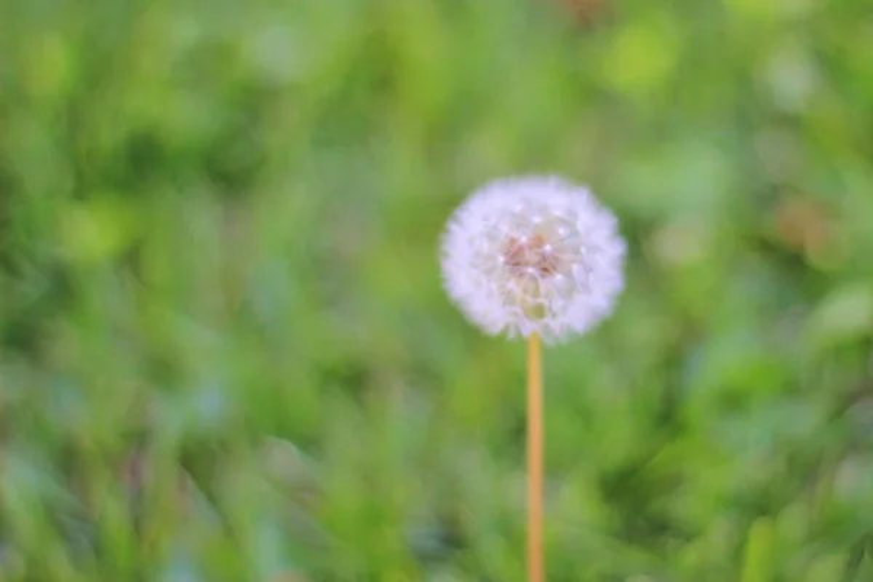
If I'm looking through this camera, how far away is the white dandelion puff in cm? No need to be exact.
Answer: Roughly 41 centimeters
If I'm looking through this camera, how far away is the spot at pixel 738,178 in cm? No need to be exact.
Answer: Roughly 54 centimeters
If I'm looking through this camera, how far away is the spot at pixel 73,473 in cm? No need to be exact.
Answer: Roughly 49 centimeters
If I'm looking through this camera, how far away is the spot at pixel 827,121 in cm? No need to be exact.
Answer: Roughly 54 centimeters
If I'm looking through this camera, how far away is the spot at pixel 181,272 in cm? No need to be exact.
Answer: Roughly 53 centimeters
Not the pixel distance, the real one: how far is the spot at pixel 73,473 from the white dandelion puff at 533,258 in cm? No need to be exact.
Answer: Roughly 16 centimeters
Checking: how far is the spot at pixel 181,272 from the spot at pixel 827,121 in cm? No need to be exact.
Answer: Roughly 20 centimeters
